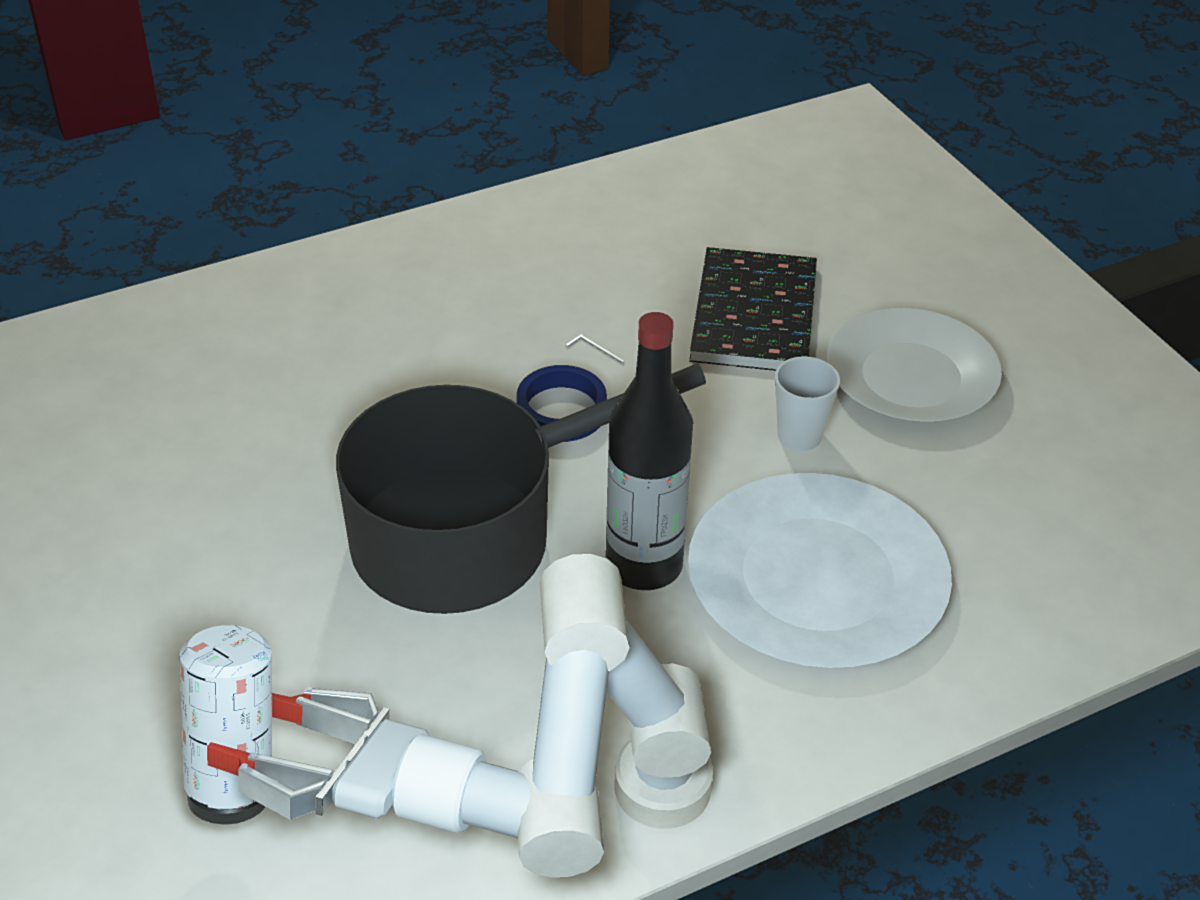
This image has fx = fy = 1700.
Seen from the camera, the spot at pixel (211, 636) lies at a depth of 1.34 meters.
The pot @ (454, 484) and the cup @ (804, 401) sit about 0.36 meters from each other.
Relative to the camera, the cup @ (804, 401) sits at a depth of 1.72 meters.
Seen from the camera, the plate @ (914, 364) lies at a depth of 1.87 meters.
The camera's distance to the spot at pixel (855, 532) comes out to 1.69 meters.
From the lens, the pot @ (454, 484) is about 1.73 meters away.
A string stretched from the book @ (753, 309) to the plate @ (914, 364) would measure 0.19 meters.
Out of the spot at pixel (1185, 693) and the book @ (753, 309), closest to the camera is the book @ (753, 309).
